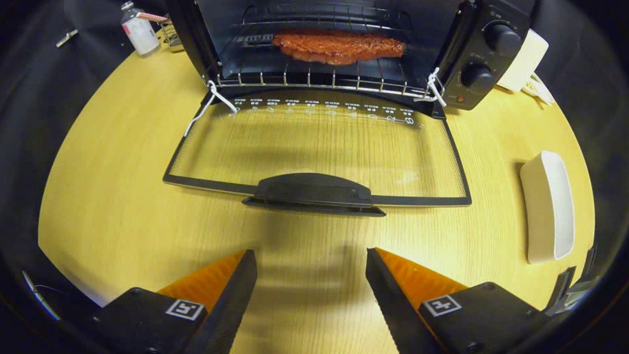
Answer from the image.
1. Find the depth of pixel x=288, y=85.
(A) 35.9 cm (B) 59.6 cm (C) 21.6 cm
C
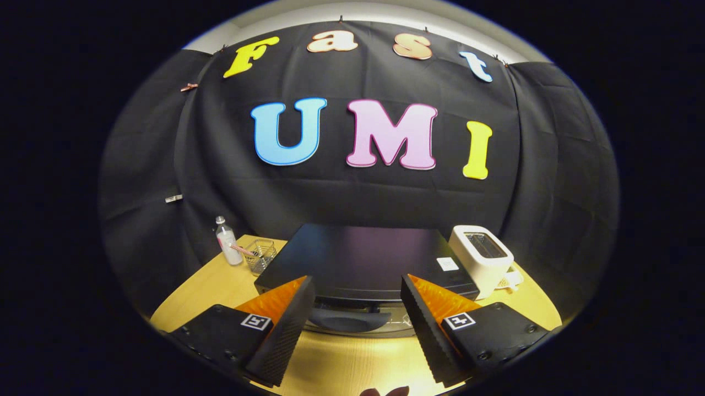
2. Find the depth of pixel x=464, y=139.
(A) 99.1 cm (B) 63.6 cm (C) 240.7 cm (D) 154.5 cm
B
